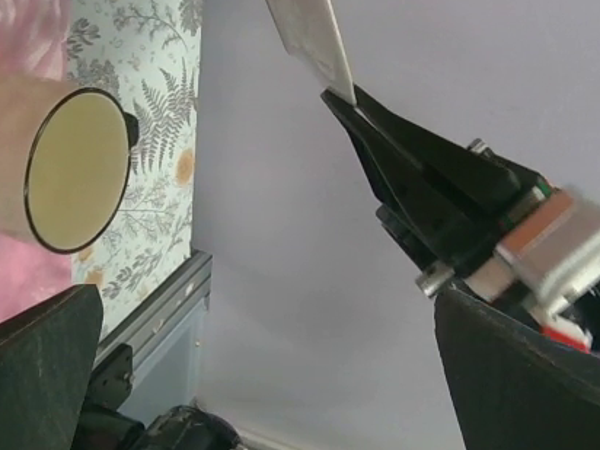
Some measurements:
> Range to pixel [230, 364] (centimetres)?
about 79 cm
> Could you estimate how far pixel [171, 239] is from the camera (centimetres)?
about 63 cm
> Pixel [41, 60] is how far from the camera (centimetres)?
about 34 cm
